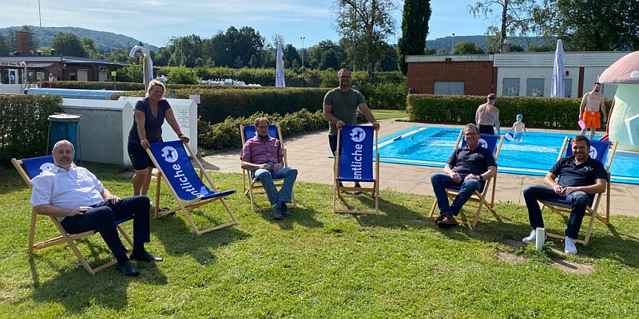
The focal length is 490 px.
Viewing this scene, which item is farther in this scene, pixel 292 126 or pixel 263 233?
pixel 292 126

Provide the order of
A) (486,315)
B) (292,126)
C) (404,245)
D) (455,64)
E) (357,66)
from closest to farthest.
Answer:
(486,315) < (404,245) < (292,126) < (455,64) < (357,66)

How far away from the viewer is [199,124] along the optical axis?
11.2 meters

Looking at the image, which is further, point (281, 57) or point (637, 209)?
point (281, 57)

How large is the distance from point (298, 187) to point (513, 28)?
34.3m

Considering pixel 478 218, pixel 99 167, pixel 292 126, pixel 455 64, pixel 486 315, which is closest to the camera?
pixel 486 315

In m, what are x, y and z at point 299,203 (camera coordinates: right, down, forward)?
(-0.26, 0.57, 6.30)

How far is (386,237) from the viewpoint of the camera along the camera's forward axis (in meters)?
4.99

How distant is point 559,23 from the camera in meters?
38.3

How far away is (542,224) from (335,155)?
266 cm

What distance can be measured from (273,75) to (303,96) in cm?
2753

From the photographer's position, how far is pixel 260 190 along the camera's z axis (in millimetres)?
6848

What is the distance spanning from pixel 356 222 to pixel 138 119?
2691 mm

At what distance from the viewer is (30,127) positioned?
827 centimetres

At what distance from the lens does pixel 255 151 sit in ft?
20.4

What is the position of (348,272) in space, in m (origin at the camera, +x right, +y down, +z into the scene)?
(0.24, 0.93, 4.03)

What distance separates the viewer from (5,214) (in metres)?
5.56

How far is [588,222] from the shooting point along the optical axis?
5531 millimetres

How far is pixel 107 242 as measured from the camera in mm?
4004

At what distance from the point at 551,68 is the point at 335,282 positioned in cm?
2534

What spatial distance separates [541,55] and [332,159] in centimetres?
2002

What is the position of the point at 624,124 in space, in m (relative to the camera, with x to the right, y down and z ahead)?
(7.42, -0.85, 11.94)
